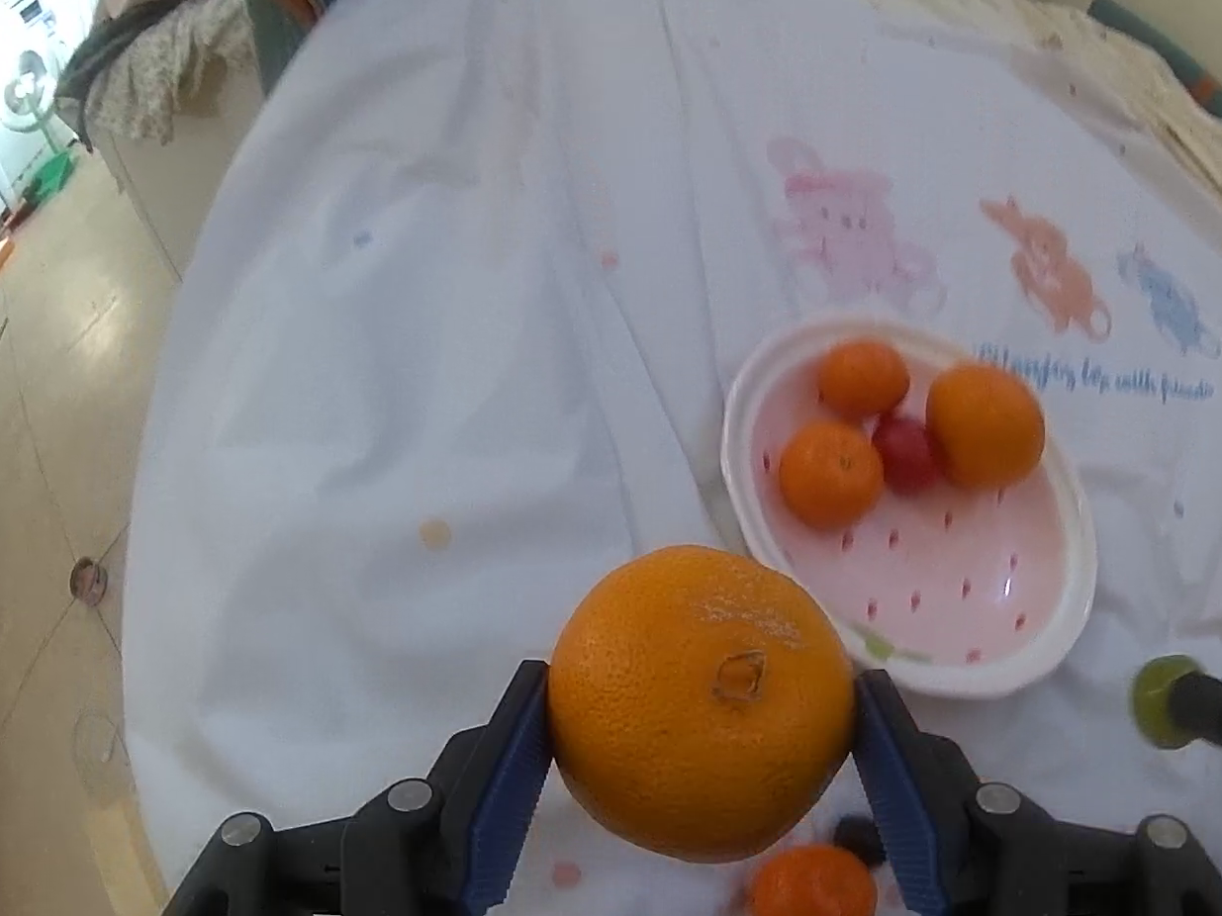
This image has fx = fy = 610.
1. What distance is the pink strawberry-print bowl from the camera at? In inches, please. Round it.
The depth is 10 in.
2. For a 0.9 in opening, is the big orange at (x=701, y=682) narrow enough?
no
